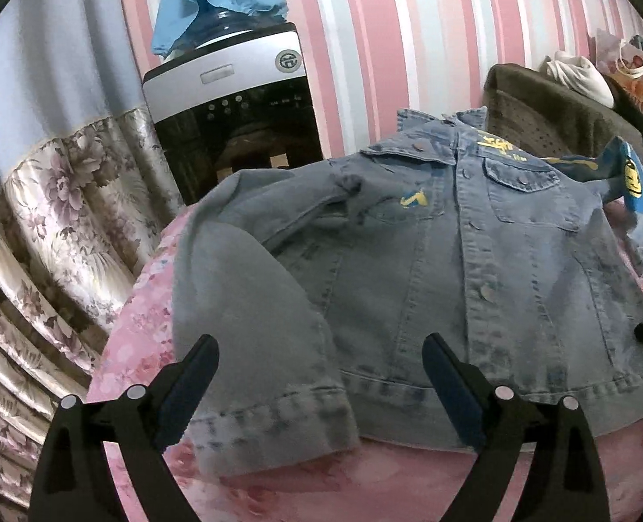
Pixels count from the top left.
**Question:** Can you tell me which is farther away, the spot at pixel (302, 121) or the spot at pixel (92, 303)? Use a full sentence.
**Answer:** Between the spot at pixel (92, 303) and the spot at pixel (302, 121), the one that lies farther from the camera is the spot at pixel (302, 121).

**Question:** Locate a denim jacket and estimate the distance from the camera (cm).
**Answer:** (428, 255), 23 cm

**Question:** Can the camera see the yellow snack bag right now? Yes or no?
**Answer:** no

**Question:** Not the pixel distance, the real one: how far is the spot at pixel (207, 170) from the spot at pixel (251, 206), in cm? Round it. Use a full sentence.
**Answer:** Measured in 3D, the distance from the spot at pixel (207, 170) to the spot at pixel (251, 206) is 40 cm.

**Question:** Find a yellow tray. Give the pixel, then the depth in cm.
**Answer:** I can't spot any yellow tray.

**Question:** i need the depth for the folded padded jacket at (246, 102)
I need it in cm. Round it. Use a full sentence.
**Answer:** The camera can't see the folded padded jacket from here.

